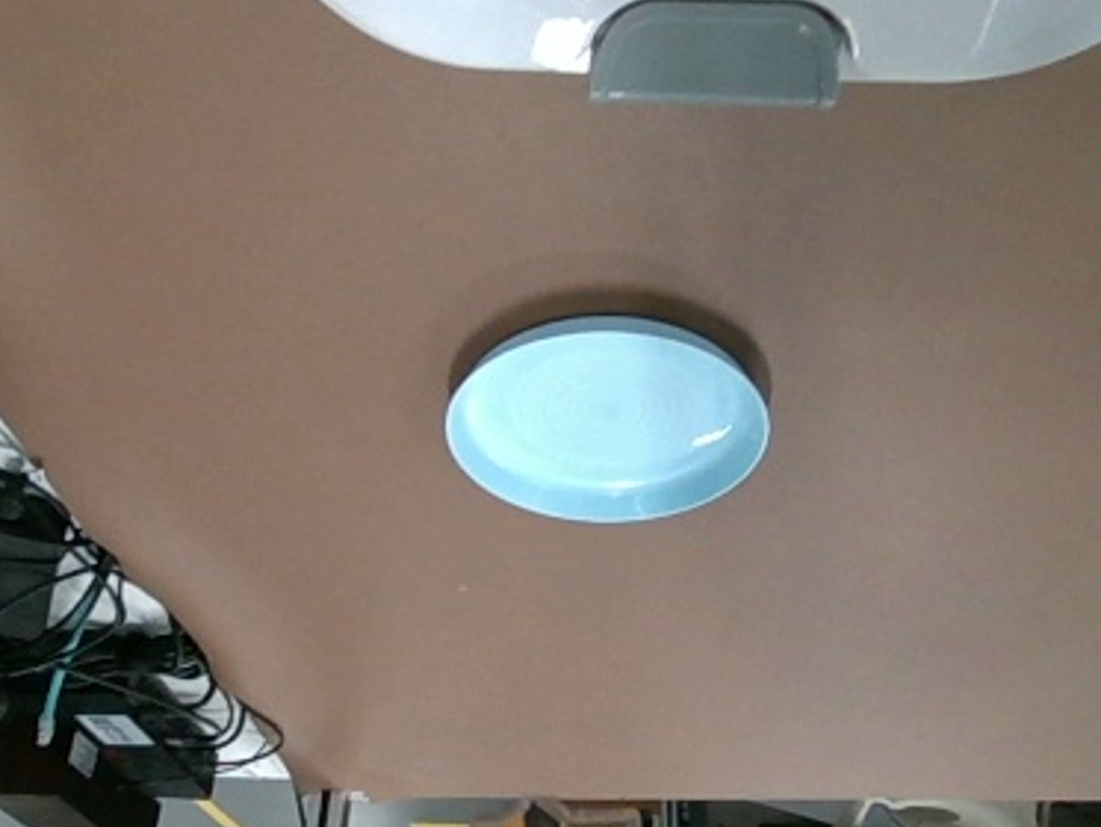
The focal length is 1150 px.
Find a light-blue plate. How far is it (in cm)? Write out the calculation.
Position in the image: (588, 417)
Edge pixels: (447, 419), (768, 419)
Apparent size = 768 − 447 = 321 px
True size ≈ 18.6 cm
Distance = focal length × true size ÷ apparent size = 1150 × 18.6 ÷ 321 = 66.6 cm
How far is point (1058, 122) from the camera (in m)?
0.489
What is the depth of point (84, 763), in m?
1.105
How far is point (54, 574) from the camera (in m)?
0.882
